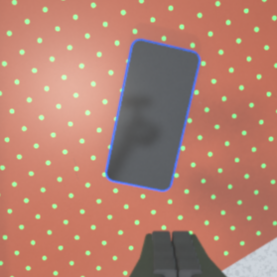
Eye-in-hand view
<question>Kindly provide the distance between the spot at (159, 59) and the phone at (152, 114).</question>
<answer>0.055 metres</answer>
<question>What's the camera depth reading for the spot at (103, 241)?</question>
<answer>0.305 metres</answer>
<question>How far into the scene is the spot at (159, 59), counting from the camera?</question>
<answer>0.272 metres</answer>
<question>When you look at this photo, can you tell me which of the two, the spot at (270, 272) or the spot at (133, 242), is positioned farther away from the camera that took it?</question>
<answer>the spot at (270, 272)</answer>
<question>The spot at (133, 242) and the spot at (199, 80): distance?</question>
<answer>0.188 metres</answer>
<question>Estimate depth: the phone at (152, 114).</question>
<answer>0.279 metres</answer>
